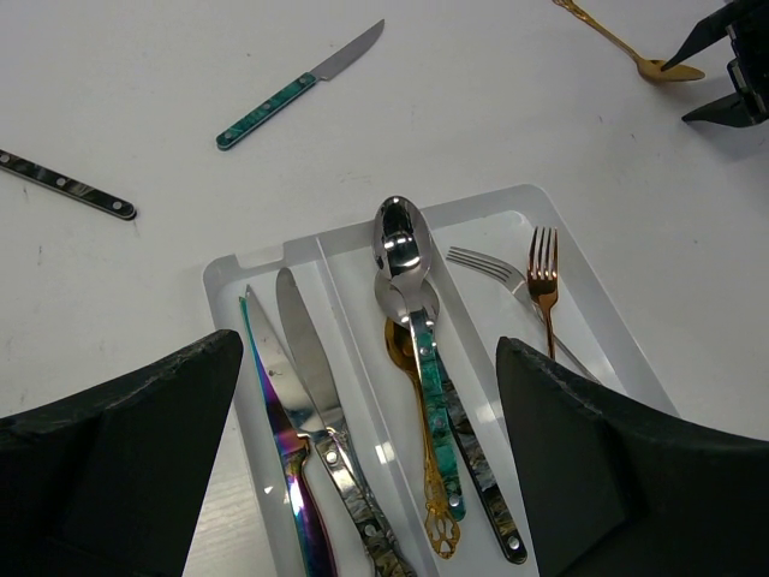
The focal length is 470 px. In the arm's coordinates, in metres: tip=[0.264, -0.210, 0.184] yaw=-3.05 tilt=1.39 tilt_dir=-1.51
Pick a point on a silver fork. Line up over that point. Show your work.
Silver fork: at (482, 263)
Spot straight below the gripper: (333, 445)
Error right in the picture ≈ 0.106 m
Error up in the picture ≈ 0.138 m
Picture right, in the arm's axes = (cos(yaw), sin(yaw)) = (cos(-3.05), sin(-3.05)) = (-0.996, -0.091)
Picture up, in the arm's axes = (-sin(yaw), cos(yaw)) = (0.091, -0.996)
Move = error right × picture right + error up × picture up = 0.106 × (-0.996, -0.091) + 0.138 × (0.091, -0.996) = (-0.093, -0.147) m
Target = tip + move = (0.264, -0.210) + (-0.093, -0.147) = (0.171, -0.357) m
Distance to move = √((-0.093)² + (-0.147)²) = 0.174 m
Lined up to begin with (within 0.02 m)? 0.174 ≥ 0.02, so no
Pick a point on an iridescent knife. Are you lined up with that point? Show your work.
Iridescent knife: at (292, 447)
Spot straight below the gripper: (333, 445)
Error right in the picture ≈ -0.024 m
Error up in the picture ≈ -0.003 m
Picture right, in the arm's axes = (cos(yaw), sin(yaw)) = (cos(-3.05), sin(-3.05)) = (-0.996, -0.091)
Picture up, in the arm's axes = (-sin(yaw), cos(yaw)) = (0.091, -0.996)
Move = error right × picture right + error up × picture up = -0.024 × (-0.996, -0.091) + (-0.003) × (0.091, -0.996) = (0.024, 0.005) m
Target = tip + move = (0.264, -0.210) + (0.024, 0.005) = (0.288, -0.205) m
Distance to move = √(0.024² + 0.005²) = 0.025 m
Lined up (within 0.02 m)? 0.025 ≥ 0.02, so no
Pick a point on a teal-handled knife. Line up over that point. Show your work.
Teal-handled knife: at (358, 47)
Spot straight below the gripper: (333, 445)
Error right in the picture ≈ 0.003 m
Error up in the picture ≈ 0.379 m
Picture right, in the arm's axes = (cos(yaw), sin(yaw)) = (cos(-3.05), sin(-3.05)) = (-0.996, -0.091)
Picture up, in the arm's axes = (-sin(yaw), cos(yaw)) = (0.091, -0.996)
Move = error right × picture right + error up × picture up = 0.003 × (-0.996, -0.091) + 0.379 × (0.091, -0.996) = (0.032, -0.378) m
Target = tip + move = (0.264, -0.210) + (0.032, -0.378) = (0.296, -0.588) m
Distance to move = √(0.032² + (-0.378)²) = 0.379 m
Lined up to begin with (within 0.02 m)? 0.379 ≥ 0.02, so no
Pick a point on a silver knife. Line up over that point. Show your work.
Silver knife: at (303, 414)
Spot straight below the gripper: (333, 445)
Error right in the picture ≈ -0.019 m
Error up in the picture ≈ 0.019 m
Picture right, in the arm's axes = (cos(yaw), sin(yaw)) = (cos(-3.05), sin(-3.05)) = (-0.996, -0.091)
Picture up, in the arm's axes = (-sin(yaw), cos(yaw)) = (0.091, -0.996)
Move = error right × picture right + error up × picture up = -0.019 × (-0.996, -0.091) + 0.019 × (0.091, -0.996) = (0.021, -0.017) m
Target = tip + move = (0.264, -0.210) + (0.021, -0.017) = (0.285, -0.227) m
Distance to move = √(0.021² + (-0.017)²) = 0.027 m
Lined up to begin with (within 0.02 m)? 0.027 ≥ 0.02, so no
